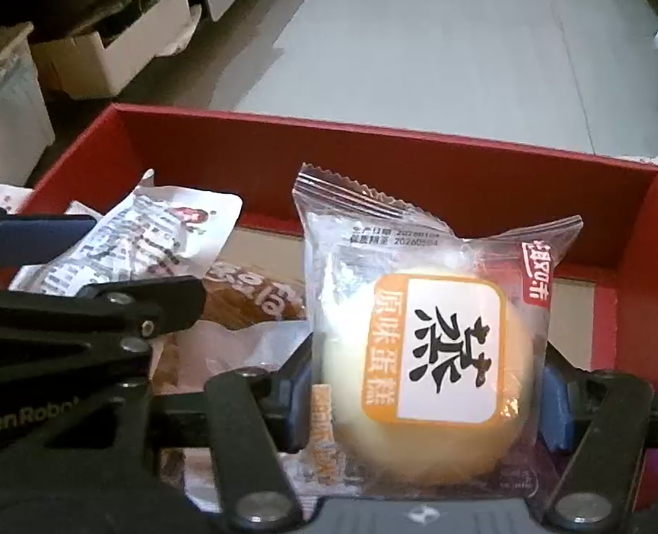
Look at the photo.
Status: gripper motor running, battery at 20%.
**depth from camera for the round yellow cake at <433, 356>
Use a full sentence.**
The z-distance from the camera to the round yellow cake at <433, 356> is 0.111 m.

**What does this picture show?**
A black robotic gripper is around a clear-wrapped pale cake, with a red box holding other packets behind it.

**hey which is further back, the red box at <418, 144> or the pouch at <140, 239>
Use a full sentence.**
For the red box at <418, 144> versus the pouch at <140, 239>, the deeper object is the red box.

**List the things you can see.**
Wrapped cake, black gripper, red box, snack packets, cardboard box, pale floor.

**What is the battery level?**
The battery is at 20%.

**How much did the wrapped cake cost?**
Can't tell from the photo.

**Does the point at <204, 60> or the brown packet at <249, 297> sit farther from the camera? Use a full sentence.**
Comparing the brown packet at <249, 297> and the point at <204, 60>, the more distant object is the point at <204, 60>.

